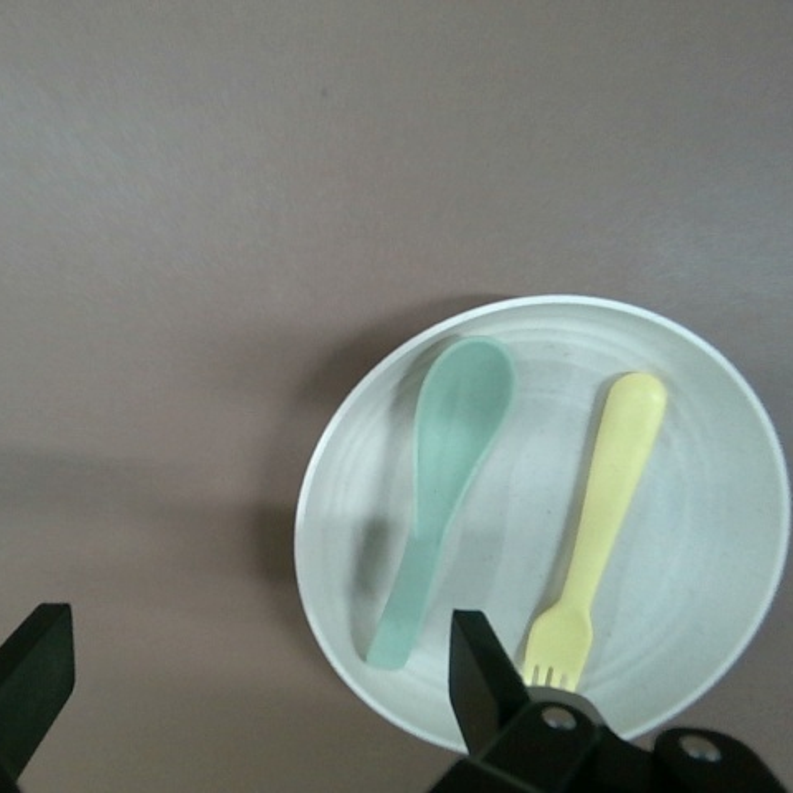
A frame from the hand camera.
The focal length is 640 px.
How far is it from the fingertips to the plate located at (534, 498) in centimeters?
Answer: 16.7 cm
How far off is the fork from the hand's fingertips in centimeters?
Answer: 17.7 cm
